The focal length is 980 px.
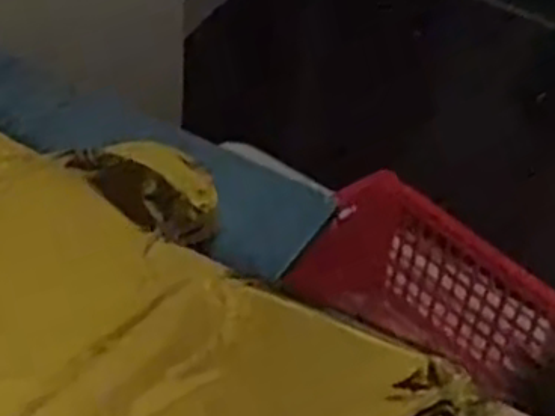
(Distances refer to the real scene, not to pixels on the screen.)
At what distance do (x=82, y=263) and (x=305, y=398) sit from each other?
0.474 feet

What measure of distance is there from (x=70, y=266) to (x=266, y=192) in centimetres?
13.1

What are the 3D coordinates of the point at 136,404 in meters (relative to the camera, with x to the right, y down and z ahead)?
(-0.066, 0.091, 0.446)

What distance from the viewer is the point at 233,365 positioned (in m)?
0.462

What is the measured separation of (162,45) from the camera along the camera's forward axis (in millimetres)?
649

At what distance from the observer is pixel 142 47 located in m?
0.650

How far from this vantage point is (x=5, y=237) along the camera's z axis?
517 mm

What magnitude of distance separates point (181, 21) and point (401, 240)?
421 mm

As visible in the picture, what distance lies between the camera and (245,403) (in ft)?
1.465

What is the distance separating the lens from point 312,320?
489mm

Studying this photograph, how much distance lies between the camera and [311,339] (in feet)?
1.567

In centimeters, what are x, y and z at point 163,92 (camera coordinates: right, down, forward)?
(-7.6, -7.7, 65.0)

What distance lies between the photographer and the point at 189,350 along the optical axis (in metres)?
0.471

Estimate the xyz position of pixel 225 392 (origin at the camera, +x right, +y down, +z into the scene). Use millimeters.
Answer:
(-24, 86, 451)

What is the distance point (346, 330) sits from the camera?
485 mm
